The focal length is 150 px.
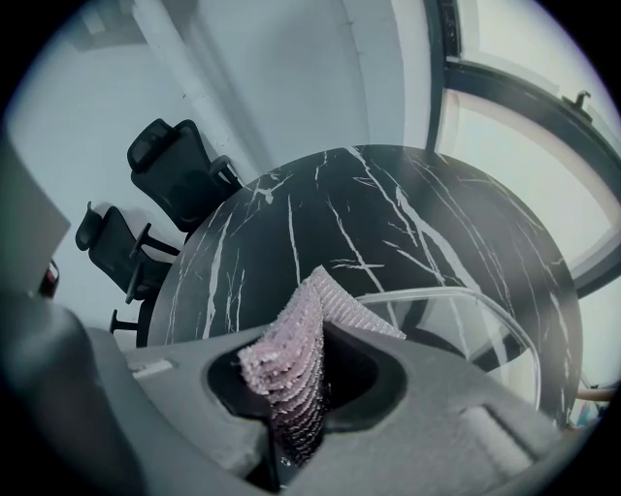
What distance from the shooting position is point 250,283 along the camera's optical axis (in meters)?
0.183

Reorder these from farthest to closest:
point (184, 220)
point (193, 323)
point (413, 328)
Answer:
1. point (184, 220)
2. point (193, 323)
3. point (413, 328)

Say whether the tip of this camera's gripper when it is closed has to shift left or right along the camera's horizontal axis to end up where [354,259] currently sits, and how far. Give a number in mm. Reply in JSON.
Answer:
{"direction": "right", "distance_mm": 55}

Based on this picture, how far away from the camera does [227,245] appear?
23.9 cm

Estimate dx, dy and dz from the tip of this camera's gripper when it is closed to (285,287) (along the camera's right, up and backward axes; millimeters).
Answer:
(-24, 8, -60)

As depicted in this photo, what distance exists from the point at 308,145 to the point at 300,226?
476mm

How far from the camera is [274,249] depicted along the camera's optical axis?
0.662ft

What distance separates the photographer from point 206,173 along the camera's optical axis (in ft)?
2.382

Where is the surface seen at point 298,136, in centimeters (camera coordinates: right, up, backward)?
(-5.5, 44.9, -49.5)

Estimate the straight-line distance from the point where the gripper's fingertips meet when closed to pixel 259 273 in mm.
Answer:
104

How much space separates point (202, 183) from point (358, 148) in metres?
0.930

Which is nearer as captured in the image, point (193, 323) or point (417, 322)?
point (417, 322)

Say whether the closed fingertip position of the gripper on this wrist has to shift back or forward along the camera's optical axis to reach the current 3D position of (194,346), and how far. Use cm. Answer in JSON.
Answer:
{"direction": "back", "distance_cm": 5.5}

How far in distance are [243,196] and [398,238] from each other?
33.2cm

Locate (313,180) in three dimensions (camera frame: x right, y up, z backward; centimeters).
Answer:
(0.3, 13.1, -26.5)

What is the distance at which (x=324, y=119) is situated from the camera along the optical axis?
36.0 centimetres

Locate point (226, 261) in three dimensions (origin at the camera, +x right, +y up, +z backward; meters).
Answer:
(-0.140, -0.020, -0.219)

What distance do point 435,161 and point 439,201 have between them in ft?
0.424

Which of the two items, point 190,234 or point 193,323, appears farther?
point 190,234

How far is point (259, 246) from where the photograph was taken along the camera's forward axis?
21.3 centimetres

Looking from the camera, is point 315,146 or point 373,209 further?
point 315,146

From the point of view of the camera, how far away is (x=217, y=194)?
82.6cm

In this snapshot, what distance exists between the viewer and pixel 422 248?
0.142 m

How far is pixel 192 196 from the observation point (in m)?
0.752

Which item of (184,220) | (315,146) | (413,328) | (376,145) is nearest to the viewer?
(413,328)

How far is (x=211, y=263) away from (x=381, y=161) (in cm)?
37.4

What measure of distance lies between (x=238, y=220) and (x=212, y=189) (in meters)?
0.788
